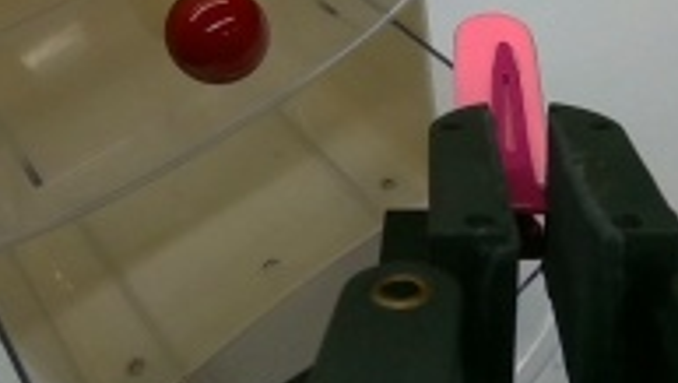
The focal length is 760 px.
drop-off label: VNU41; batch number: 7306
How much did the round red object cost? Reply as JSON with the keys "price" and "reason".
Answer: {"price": null, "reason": "can't tell the price from a photo"}
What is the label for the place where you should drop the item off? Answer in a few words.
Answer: VNU41
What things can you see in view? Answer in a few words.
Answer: A red ball-like object, a clear curved-edged surface, a pink object, dark gripper fingers
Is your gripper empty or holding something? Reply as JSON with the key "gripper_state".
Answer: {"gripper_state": "holding something"}
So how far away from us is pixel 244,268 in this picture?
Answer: About 253 millimetres
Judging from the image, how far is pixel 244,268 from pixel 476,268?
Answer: About 182 millimetres
